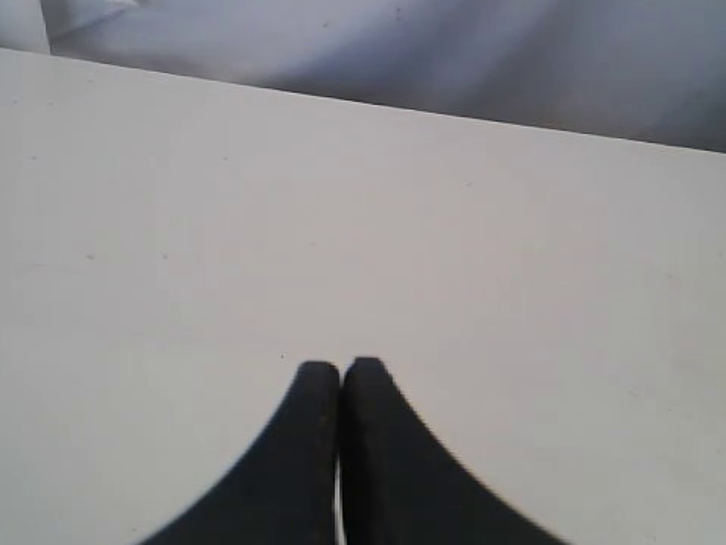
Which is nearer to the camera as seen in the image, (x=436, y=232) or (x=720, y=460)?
(x=720, y=460)

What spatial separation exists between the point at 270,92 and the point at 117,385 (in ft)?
1.240

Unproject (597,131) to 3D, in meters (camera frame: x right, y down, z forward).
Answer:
(0.254, -0.153, 0.821)

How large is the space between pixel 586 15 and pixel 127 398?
60.8 centimetres

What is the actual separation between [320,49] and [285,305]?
427 mm

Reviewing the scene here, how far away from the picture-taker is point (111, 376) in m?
0.365

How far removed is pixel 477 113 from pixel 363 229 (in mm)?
363

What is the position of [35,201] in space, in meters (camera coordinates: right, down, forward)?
(-0.211, -0.046, 0.477)

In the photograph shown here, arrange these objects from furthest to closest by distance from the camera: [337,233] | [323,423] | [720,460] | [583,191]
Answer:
[583,191] > [337,233] > [720,460] > [323,423]

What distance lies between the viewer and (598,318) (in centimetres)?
45.5

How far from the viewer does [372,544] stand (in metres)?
0.074

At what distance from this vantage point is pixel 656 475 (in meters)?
0.362

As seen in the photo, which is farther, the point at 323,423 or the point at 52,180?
the point at 52,180

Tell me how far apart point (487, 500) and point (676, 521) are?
304 mm

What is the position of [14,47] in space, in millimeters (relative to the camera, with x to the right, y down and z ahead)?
(-353, -227, 745)

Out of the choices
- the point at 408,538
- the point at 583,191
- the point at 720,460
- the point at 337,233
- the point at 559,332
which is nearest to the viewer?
the point at 408,538

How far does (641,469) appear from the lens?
0.364m

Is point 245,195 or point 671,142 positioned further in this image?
point 671,142

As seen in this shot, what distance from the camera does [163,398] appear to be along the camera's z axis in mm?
358

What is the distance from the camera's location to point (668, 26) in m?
0.756

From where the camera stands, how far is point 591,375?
0.413m

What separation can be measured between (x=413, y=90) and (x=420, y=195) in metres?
0.282

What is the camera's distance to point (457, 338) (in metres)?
0.422
